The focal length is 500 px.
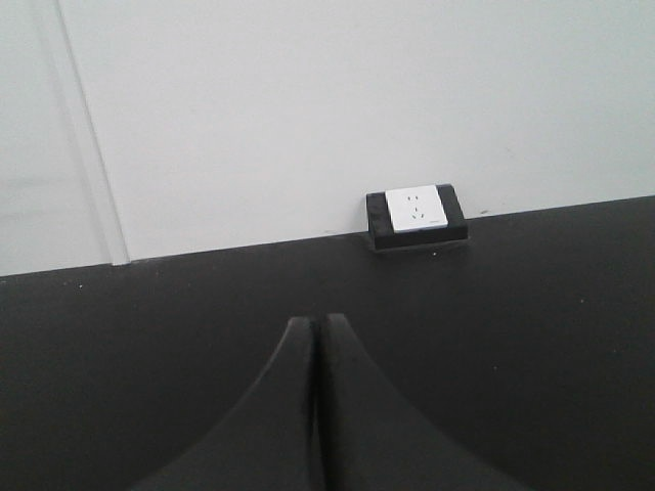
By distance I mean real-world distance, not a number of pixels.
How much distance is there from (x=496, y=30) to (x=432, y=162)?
222 millimetres

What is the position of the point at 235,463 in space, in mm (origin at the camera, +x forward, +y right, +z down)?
(62, -10, 30)

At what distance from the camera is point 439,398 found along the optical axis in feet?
1.530

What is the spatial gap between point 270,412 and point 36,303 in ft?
2.639

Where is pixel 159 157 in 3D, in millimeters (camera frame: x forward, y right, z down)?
(827, -257, -106)

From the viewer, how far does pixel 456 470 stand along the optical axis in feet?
0.203

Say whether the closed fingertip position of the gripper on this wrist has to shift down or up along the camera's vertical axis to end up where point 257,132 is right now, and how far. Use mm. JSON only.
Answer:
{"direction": "up", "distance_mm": 176}

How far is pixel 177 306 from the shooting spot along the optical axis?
2.299 feet

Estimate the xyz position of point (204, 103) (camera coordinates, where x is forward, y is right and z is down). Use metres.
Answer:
(0.801, -0.177, -0.187)

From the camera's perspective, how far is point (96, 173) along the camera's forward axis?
82.8 centimetres

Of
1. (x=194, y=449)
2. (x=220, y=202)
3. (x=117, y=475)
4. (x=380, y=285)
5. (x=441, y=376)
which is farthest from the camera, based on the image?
(x=220, y=202)

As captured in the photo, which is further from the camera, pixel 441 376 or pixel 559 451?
pixel 441 376

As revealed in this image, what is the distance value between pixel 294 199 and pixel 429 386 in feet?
1.481

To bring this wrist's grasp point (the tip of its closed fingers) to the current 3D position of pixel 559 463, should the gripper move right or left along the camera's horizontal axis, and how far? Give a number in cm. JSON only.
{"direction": "right", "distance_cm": 18.3}

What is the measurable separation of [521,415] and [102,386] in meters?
0.420

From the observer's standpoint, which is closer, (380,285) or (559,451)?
(559,451)

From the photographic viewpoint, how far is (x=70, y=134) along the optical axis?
806mm

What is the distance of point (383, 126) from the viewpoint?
2.714 ft

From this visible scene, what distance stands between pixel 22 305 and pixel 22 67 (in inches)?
14.13

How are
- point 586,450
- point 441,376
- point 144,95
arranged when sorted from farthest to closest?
point 144,95
point 441,376
point 586,450

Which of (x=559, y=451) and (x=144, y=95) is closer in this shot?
(x=559, y=451)

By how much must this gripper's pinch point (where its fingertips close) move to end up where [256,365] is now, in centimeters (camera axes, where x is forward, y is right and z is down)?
(43.0, -6.5, 12.7)

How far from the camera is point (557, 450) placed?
1.296ft

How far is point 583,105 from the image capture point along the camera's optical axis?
32.65 inches

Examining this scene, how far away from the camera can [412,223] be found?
79.8cm

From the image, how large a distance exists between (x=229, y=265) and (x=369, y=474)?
76.7cm

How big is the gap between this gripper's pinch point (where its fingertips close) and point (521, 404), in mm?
395
